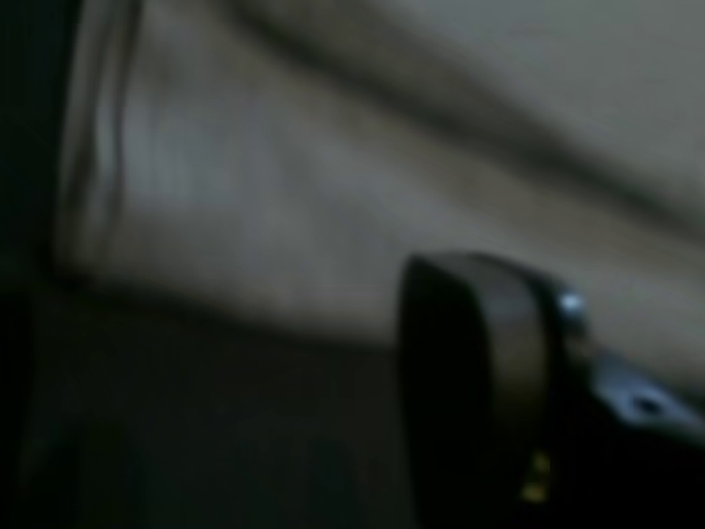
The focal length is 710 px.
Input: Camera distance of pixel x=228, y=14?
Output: The depth is 23 cm.
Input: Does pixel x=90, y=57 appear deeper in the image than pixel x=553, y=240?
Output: no
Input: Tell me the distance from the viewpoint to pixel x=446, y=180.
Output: Pixel x=446, y=180 sits about 25 cm away.
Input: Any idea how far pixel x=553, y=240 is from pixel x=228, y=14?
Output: Close to 13 cm.
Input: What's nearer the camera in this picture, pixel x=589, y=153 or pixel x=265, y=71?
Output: The nearer one is pixel x=265, y=71.
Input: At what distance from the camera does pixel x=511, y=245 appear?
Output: 26 cm or so.
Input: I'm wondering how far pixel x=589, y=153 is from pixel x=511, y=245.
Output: Roughly 6 cm in a straight line.
